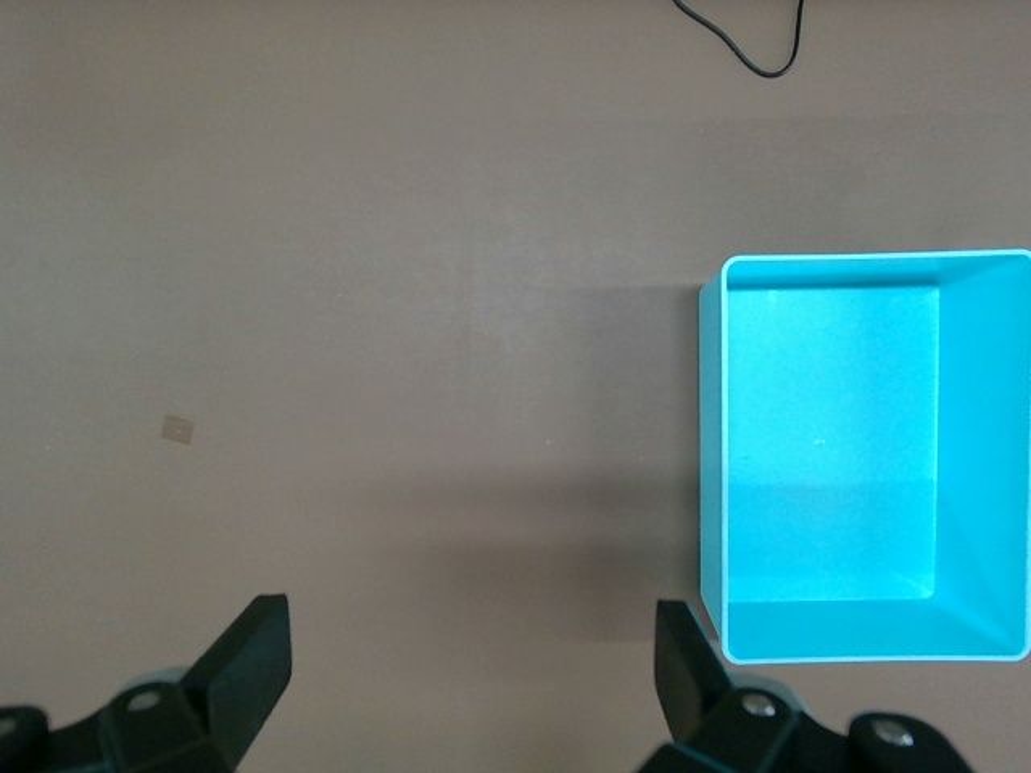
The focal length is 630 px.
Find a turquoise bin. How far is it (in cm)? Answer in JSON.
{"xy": [867, 377], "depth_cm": 57.6}
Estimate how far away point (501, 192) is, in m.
0.578
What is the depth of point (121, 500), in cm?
59.7
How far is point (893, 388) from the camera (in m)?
0.576
